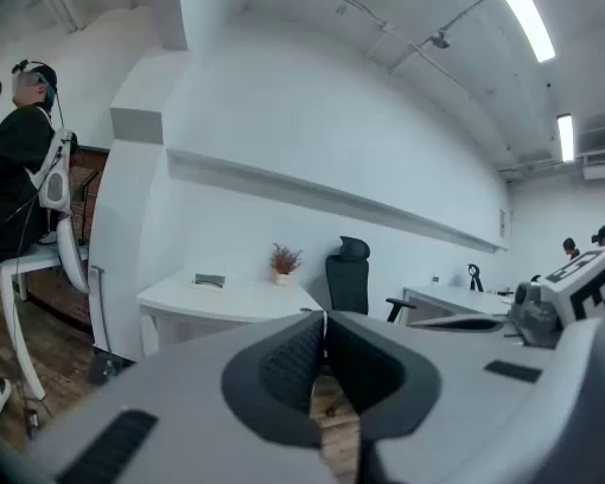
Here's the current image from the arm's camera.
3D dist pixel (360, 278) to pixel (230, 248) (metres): 1.0
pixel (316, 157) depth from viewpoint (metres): 1.1
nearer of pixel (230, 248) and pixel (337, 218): pixel (230, 248)
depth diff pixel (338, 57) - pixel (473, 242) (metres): -1.0
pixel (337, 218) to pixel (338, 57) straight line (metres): 1.5
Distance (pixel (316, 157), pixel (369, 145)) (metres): 0.5
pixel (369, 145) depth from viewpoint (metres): 1.3
